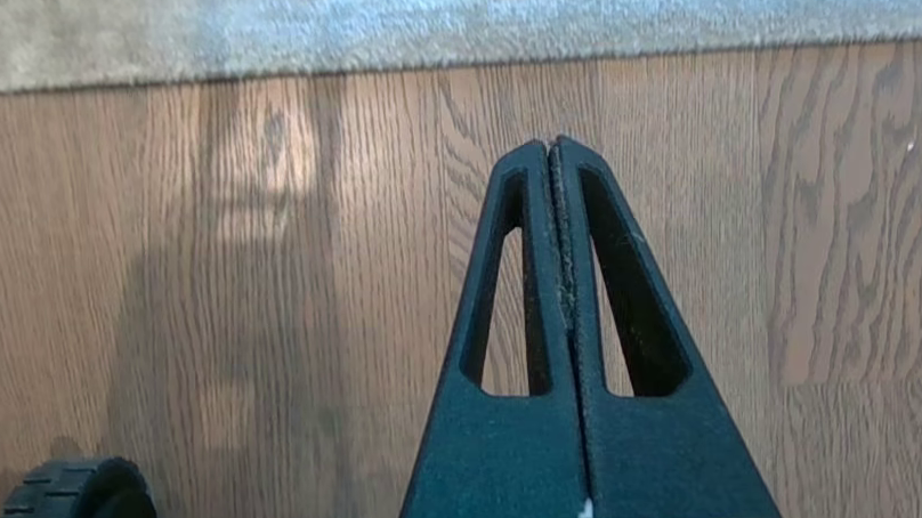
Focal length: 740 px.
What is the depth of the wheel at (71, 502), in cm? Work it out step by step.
True span: about 10.3 cm
Edge pixels: (4, 504), (151, 500)
Span in the image = sqrt((151 - 4)^2 + (504 - 500)^2) = 147 px
Distance from the camera = focal length * true span / span in the image = 740 * 10.3 / 147 = 51.9 cm
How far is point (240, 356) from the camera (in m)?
0.591
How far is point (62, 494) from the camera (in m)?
0.499
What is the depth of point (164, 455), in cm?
59.6
